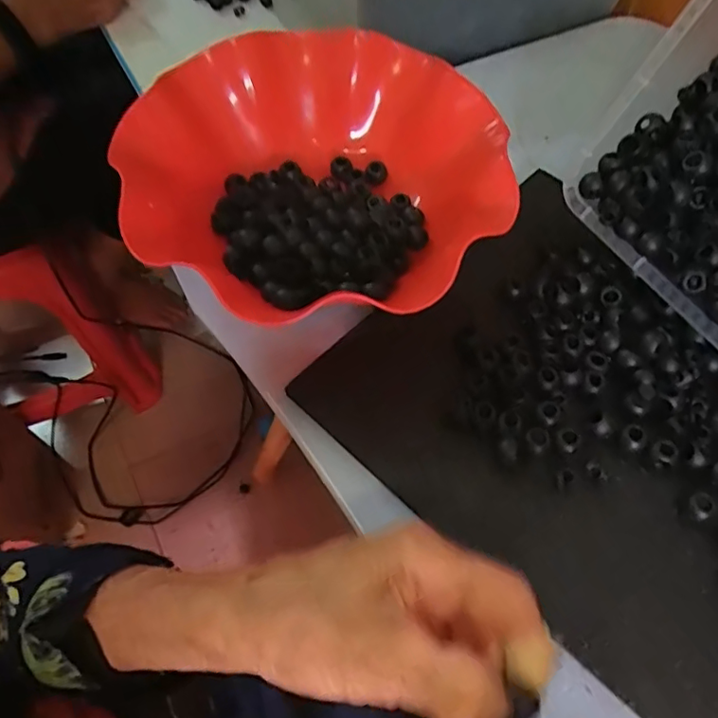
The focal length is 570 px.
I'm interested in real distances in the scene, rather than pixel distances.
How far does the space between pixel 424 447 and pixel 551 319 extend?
0.358ft

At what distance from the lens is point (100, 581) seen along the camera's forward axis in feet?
0.803

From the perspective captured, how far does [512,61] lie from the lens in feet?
1.570

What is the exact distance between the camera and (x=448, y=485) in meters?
0.294

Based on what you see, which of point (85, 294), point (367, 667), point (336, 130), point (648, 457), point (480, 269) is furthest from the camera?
point (85, 294)

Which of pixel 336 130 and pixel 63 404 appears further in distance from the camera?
pixel 63 404

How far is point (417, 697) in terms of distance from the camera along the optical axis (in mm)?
186

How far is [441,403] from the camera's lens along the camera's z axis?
12.19 inches

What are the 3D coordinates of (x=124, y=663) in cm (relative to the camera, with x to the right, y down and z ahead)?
(-10.1, 13.1, 24.4)

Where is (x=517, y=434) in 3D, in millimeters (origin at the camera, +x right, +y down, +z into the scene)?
(83, 39, 297)

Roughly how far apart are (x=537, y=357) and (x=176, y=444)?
2.835 ft

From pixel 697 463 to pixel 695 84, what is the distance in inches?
8.20

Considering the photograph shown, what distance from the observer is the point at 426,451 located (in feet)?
0.992

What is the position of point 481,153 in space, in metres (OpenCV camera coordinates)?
(0.074, -0.124, 0.345)

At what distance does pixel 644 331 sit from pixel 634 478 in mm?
83

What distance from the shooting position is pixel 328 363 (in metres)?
0.327

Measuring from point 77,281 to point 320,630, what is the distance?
2.363 ft

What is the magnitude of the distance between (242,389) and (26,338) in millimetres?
406

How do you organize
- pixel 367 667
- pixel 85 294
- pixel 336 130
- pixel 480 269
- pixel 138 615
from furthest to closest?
1. pixel 85 294
2. pixel 336 130
3. pixel 480 269
4. pixel 138 615
5. pixel 367 667

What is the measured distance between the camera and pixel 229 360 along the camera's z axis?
1081mm

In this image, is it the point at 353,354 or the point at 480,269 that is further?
the point at 480,269

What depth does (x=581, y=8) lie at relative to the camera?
0.514 meters

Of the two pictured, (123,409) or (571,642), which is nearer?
(571,642)
